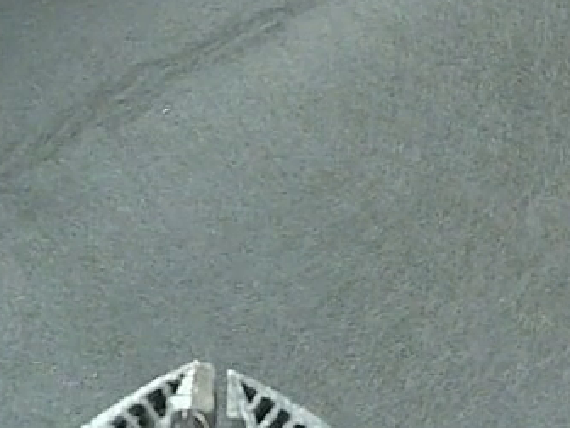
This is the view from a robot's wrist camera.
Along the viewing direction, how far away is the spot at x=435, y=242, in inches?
11.5
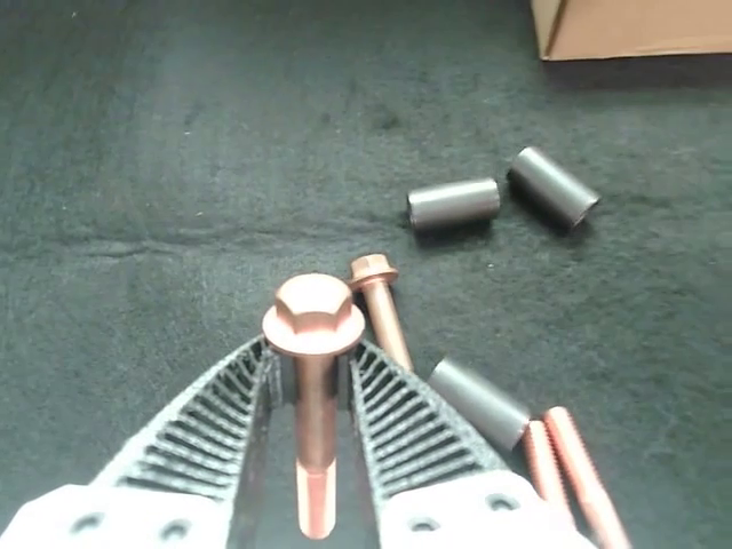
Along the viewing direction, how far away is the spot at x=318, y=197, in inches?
9.1
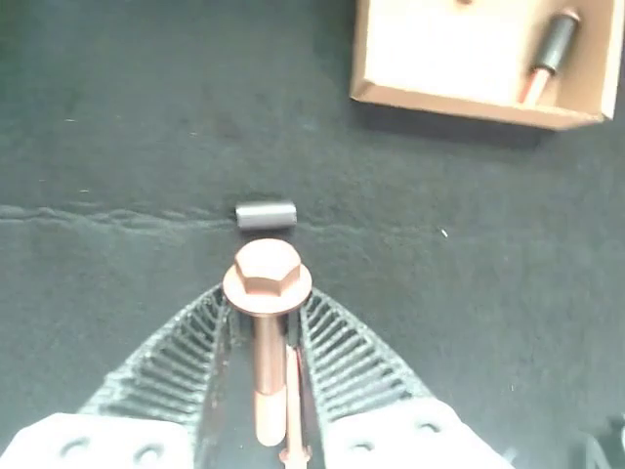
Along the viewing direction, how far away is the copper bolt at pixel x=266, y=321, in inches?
4.5
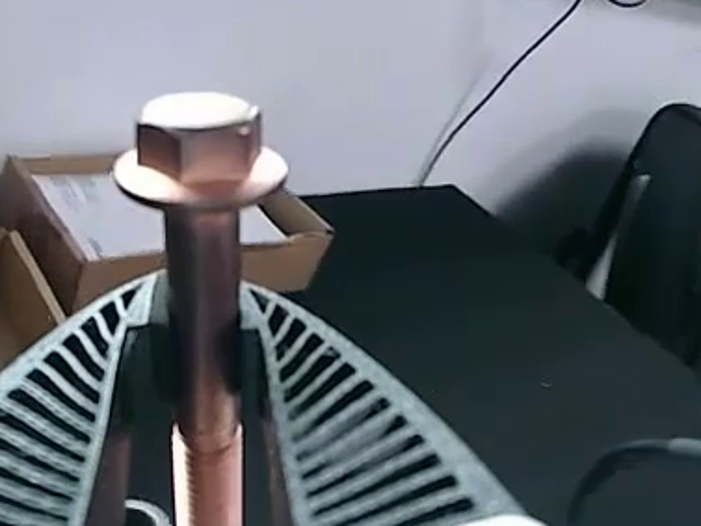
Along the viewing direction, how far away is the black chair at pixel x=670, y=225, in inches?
43.2
